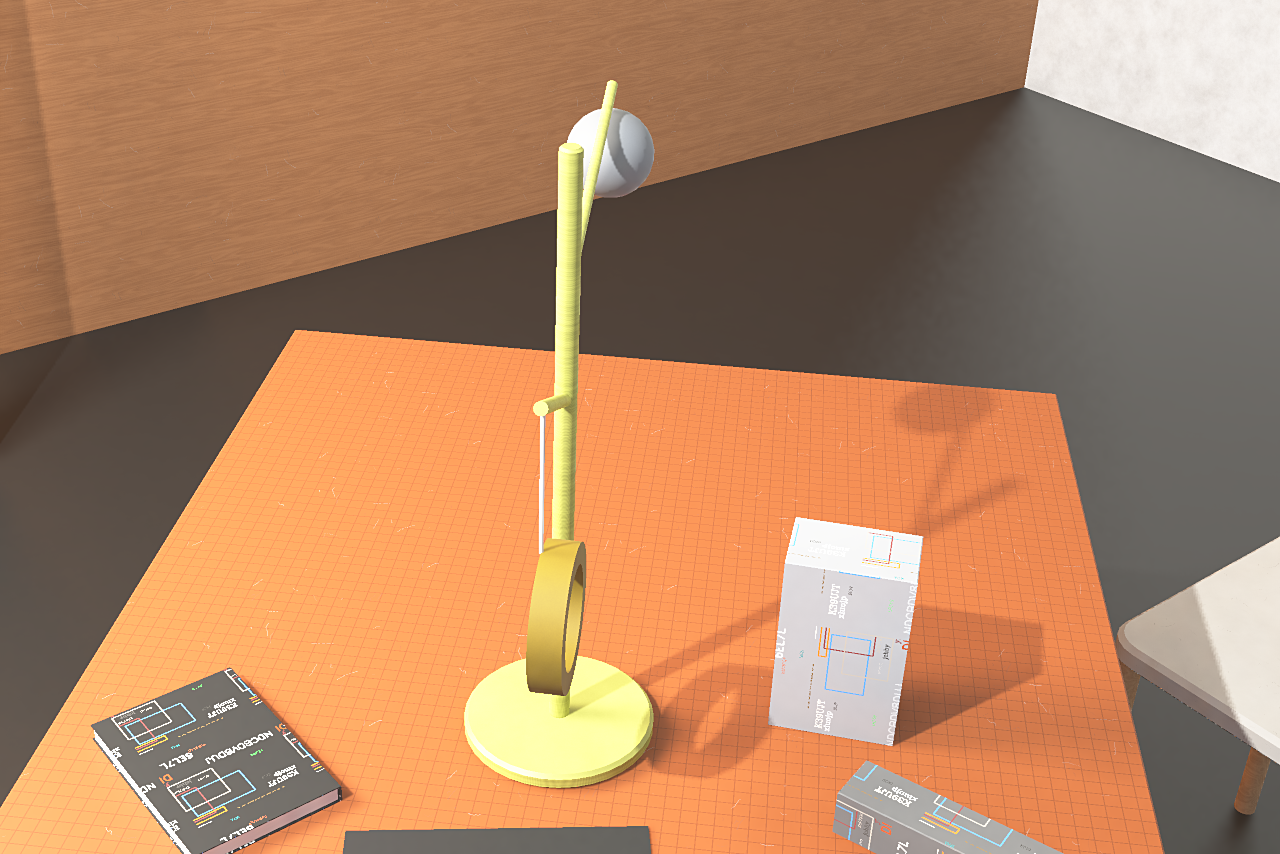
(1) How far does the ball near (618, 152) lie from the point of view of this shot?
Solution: 121 centimeters
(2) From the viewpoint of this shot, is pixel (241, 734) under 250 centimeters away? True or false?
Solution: True
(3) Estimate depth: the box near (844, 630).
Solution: 127 centimeters
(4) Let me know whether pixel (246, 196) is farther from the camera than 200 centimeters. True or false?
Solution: True
